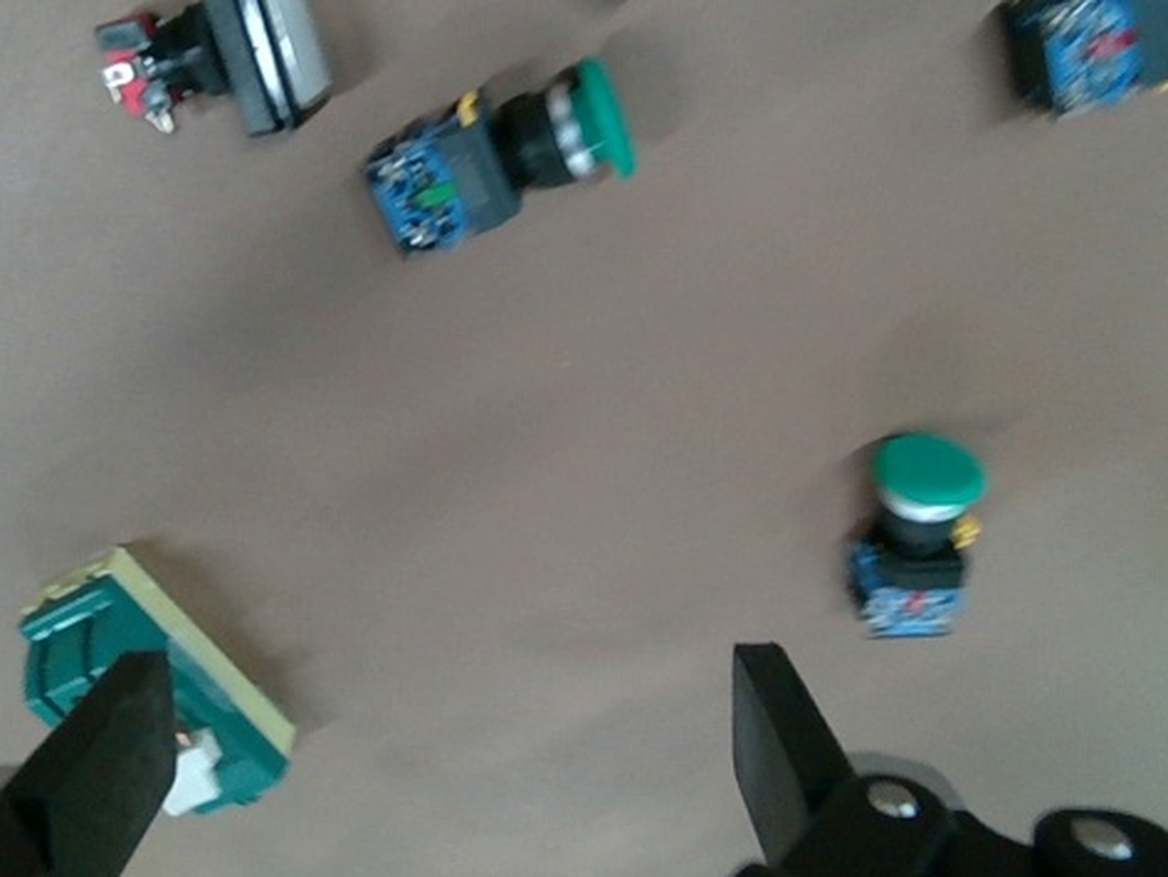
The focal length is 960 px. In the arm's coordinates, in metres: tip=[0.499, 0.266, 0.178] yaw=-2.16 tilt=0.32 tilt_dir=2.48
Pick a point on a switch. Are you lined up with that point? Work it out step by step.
Switch: at (87, 643)
Spot straight below the gripper: (490, 265)
Offset right in the image ≈ -0.153 m
Offset up in the image ≈ -0.137 m
Image right, in the arm's axes = (cos(yaw), sin(yaw)) = (cos(-2.16), sin(-2.16)) = (-0.556, -0.831)
Image up, in the arm's axes = (-sin(yaw), cos(yaw)) = (0.831, -0.556)
Move = offset right · image right + offset up · image up = -0.153 · (-0.556, -0.831) + (-0.137) · (0.831, -0.556) = (-0.029, 0.203) m
Target = tip + move = (0.499, 0.266) + (-0.029, 0.203) = (0.470, 0.469) m
Length of the move = √((-0.029)² + 0.203²) = 0.205 m
Lined up (within 0.02 m)? 0.205 ≥ 0.02, so no
